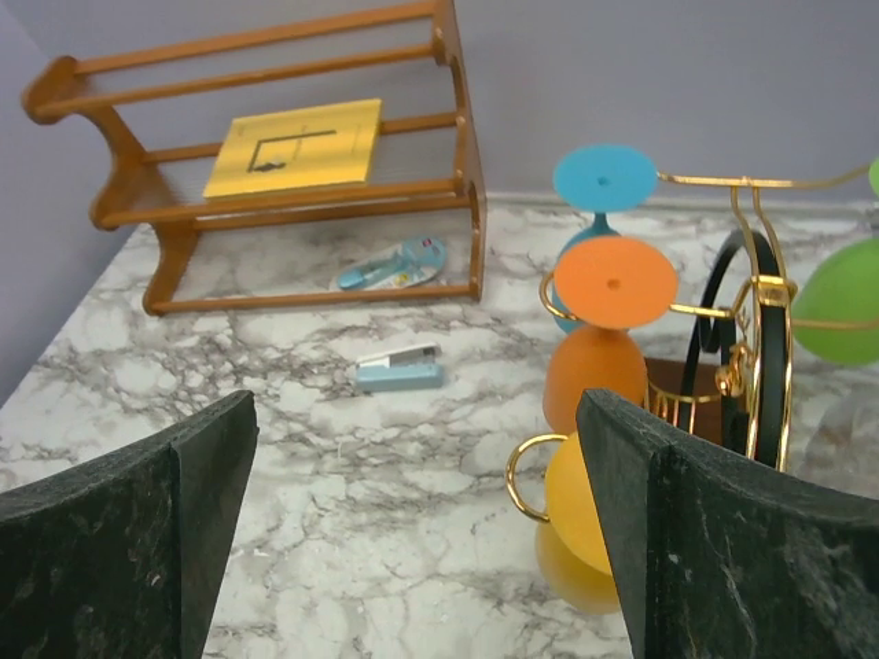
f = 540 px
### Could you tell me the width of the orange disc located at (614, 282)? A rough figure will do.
Approx. 7 cm

